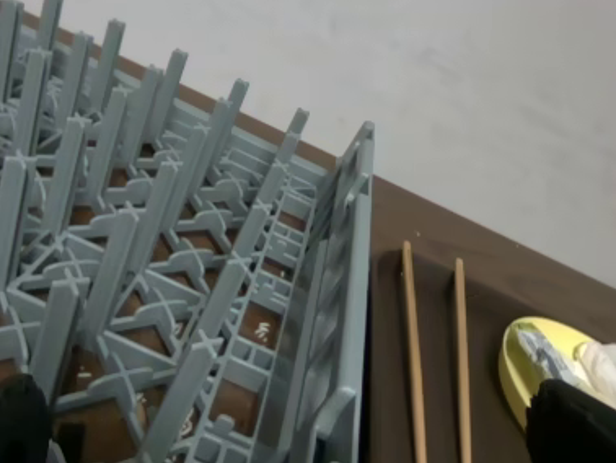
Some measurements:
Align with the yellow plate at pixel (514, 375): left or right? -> Right
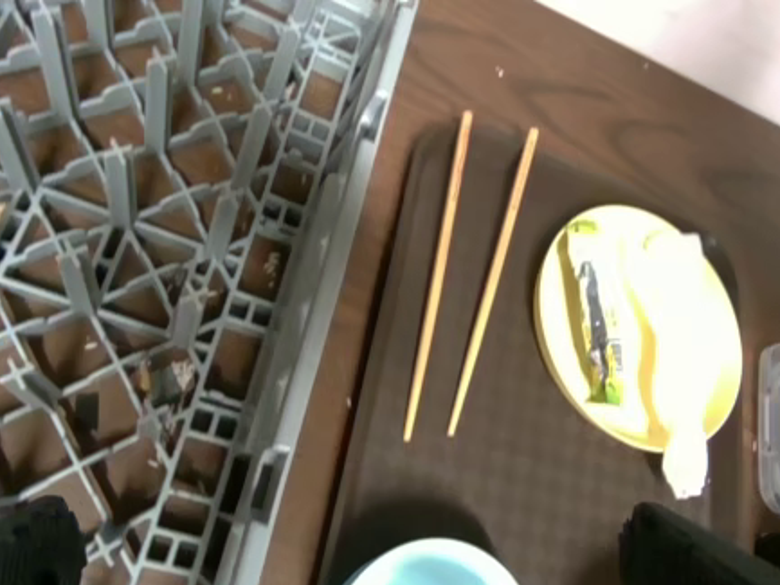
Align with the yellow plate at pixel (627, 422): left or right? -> Right
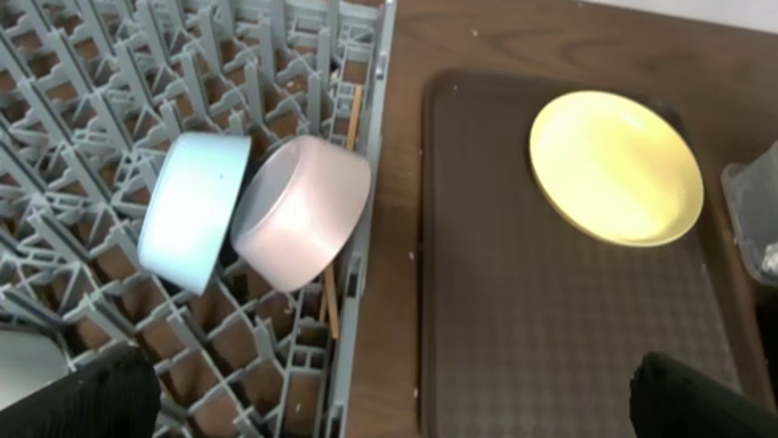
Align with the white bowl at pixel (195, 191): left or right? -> Left
